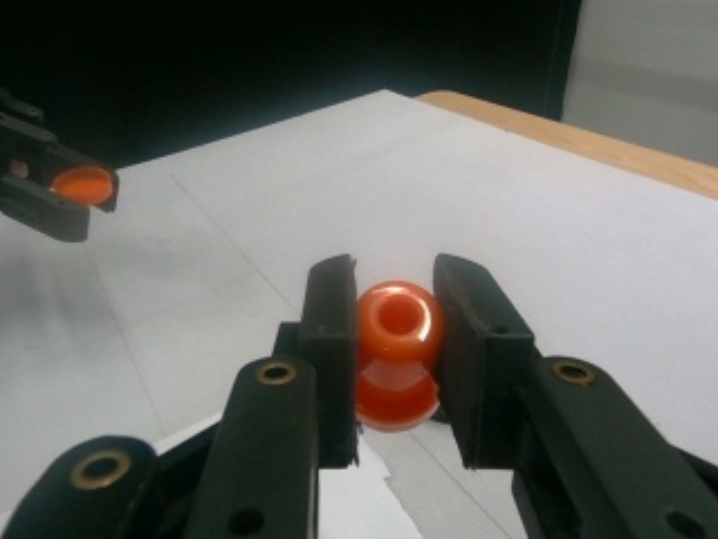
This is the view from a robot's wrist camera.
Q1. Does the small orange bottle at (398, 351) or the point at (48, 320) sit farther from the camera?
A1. point at (48, 320)

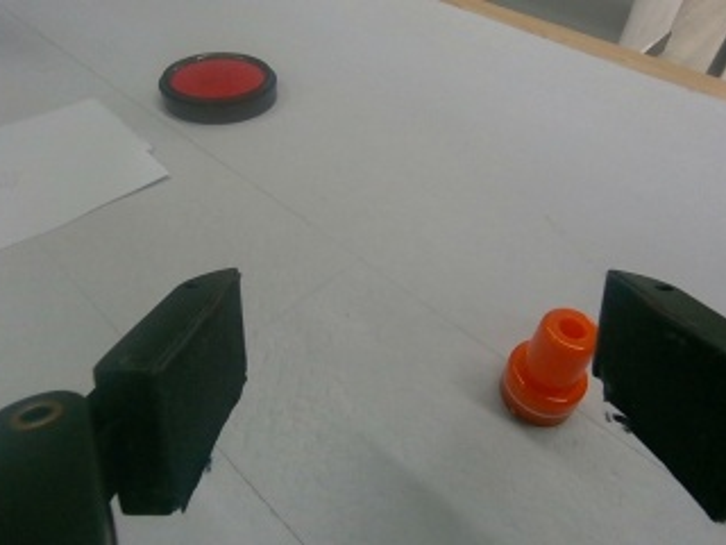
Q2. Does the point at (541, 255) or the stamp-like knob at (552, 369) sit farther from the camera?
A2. point at (541, 255)

